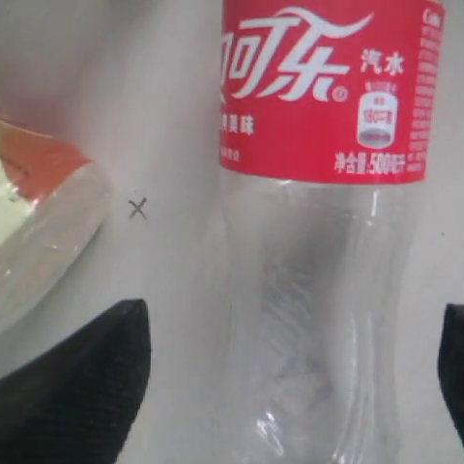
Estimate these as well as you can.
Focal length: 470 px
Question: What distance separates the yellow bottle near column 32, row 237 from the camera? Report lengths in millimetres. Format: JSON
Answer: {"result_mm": 132}

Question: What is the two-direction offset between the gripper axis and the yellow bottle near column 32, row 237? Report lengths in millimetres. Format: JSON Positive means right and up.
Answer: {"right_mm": -74, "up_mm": 19}

